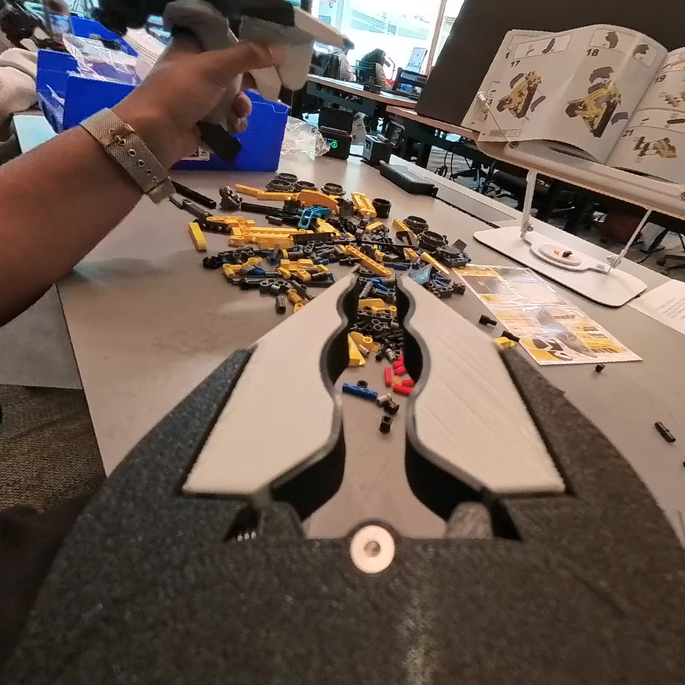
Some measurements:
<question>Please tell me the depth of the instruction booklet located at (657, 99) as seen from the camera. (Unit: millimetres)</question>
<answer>334 mm</answer>
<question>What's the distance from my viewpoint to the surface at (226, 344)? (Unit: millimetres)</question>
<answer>270 mm</answer>
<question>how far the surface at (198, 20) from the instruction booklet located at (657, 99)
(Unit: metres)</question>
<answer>0.442 m</answer>
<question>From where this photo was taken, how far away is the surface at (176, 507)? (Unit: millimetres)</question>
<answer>67 mm</answer>
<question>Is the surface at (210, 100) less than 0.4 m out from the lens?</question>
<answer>yes</answer>
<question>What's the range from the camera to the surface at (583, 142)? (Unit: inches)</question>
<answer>14.1 in</answer>
